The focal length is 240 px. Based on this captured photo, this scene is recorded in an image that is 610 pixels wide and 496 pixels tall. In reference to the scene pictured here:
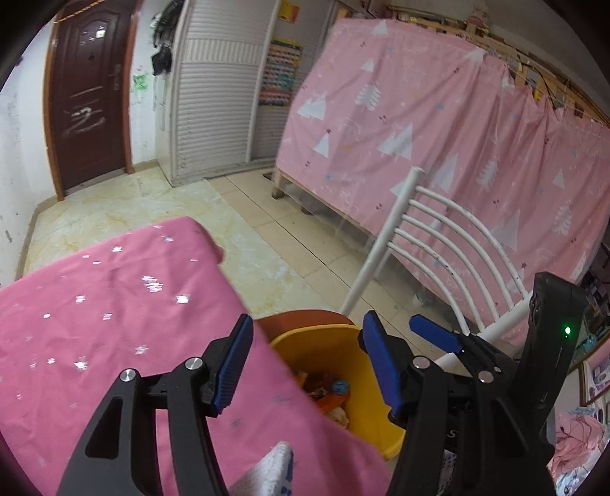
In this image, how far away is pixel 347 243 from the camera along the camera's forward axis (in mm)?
1445

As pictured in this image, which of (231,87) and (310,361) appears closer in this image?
(310,361)

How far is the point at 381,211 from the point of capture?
121.4cm

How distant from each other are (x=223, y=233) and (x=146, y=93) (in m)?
1.603

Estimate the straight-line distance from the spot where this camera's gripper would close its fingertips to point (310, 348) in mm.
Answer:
263

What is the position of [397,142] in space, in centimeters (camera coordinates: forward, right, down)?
(106.8, 48.5, -62.4)

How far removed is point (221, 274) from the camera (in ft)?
0.779

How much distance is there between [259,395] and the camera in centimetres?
15.7

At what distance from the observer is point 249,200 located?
1.722m

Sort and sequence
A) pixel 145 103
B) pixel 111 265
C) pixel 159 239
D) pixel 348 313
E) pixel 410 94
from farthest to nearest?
pixel 145 103 → pixel 410 94 → pixel 348 313 → pixel 159 239 → pixel 111 265

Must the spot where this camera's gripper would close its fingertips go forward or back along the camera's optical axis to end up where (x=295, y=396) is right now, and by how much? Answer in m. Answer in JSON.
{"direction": "forward", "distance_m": 0.033}

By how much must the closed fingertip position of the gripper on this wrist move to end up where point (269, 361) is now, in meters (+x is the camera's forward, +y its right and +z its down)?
(0.051, -0.030, 0.050)

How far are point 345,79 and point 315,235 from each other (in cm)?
105.3

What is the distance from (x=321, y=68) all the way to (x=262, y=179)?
110.9 centimetres

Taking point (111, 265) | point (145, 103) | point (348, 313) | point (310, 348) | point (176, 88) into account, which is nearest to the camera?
point (111, 265)

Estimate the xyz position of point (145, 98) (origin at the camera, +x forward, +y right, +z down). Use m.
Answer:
(1.346, -1.439, -1.446)

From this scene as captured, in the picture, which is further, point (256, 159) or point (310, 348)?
point (256, 159)

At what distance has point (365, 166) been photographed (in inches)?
47.68

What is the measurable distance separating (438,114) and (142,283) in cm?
130.9

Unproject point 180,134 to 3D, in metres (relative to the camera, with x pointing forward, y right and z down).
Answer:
(1.401, -0.948, -0.951)

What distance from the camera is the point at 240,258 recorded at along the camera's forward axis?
1279 millimetres

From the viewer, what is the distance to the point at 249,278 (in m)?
1.195

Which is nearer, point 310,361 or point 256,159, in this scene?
point 310,361

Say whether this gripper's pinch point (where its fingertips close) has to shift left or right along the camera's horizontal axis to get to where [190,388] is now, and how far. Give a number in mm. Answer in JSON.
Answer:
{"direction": "left", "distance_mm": 37}

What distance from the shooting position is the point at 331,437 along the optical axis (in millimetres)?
142

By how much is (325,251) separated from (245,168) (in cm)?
121.1

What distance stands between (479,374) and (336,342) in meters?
0.325
